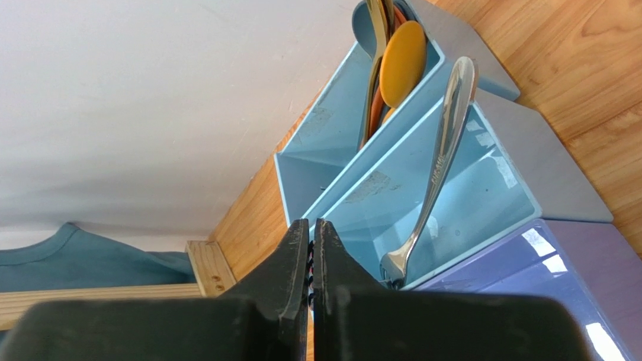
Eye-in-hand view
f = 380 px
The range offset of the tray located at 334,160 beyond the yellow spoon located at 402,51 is 16.2 cm.
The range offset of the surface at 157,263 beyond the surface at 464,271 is 38.4 cm.
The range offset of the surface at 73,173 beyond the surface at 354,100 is 16.0 cm.
